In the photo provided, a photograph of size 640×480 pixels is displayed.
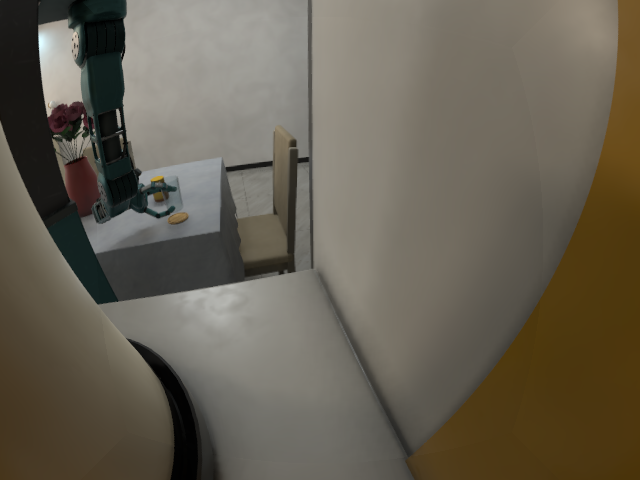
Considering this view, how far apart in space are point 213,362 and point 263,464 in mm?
85

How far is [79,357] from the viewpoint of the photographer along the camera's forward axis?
2.58 inches

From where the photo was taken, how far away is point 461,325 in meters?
0.088

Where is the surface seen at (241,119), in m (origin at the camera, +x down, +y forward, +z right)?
(-1.500, 3.232, -0.977)

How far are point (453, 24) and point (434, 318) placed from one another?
0.343 ft

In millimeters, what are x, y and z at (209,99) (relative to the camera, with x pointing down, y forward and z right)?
(-1697, 2970, -1334)

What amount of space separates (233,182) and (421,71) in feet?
11.035

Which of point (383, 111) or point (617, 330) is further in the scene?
point (383, 111)

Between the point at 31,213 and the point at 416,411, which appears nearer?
the point at 31,213

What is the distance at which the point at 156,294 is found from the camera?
0.857 meters

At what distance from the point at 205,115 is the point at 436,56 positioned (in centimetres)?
362.3

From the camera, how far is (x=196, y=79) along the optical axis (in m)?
2.784

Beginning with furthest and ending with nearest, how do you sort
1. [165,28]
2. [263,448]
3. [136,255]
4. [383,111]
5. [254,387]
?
[165,28]
[136,255]
[254,387]
[263,448]
[383,111]

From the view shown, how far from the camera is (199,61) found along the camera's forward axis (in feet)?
8.780

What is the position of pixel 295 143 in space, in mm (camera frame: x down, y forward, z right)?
(-360, 1018, -91)

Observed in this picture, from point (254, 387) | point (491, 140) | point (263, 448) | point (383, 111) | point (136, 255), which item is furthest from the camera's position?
point (136, 255)

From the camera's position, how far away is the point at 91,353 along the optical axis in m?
0.074

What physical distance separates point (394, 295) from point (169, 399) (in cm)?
14.0

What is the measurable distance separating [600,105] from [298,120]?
12.360 ft

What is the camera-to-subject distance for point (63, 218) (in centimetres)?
34.4

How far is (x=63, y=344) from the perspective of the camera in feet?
0.195

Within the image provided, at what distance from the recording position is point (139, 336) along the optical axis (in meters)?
0.198

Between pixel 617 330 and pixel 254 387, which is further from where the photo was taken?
pixel 254 387
